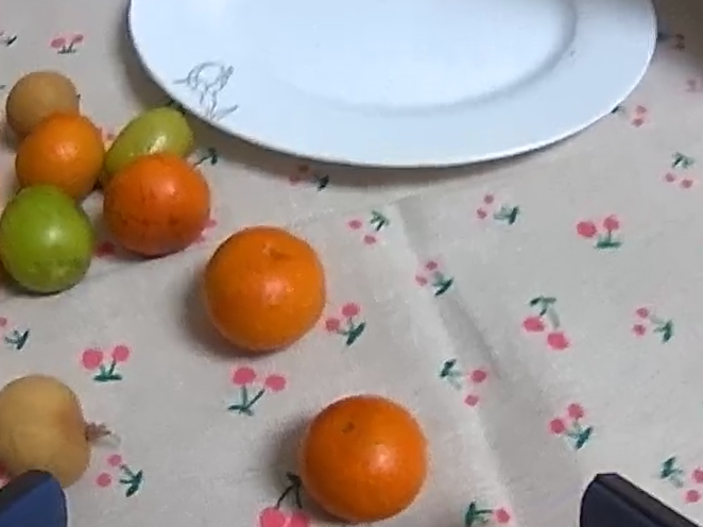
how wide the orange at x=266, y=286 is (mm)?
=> 32mm.
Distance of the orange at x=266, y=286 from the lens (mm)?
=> 201mm.
